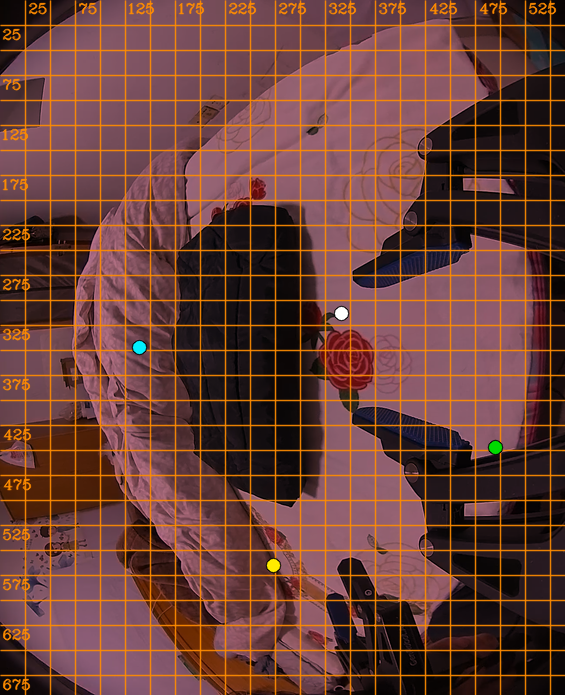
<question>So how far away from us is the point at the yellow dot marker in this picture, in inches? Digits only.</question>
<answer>22.3</answer>
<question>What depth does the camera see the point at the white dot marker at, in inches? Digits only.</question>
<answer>14.2</answer>
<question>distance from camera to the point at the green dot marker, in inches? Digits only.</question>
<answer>9.0</answer>
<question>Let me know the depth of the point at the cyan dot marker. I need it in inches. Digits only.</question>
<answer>23.0</answer>
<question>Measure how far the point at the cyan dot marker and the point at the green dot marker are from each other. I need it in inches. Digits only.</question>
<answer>28.2</answer>
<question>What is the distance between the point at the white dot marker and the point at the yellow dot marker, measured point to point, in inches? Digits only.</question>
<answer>27.2</answer>
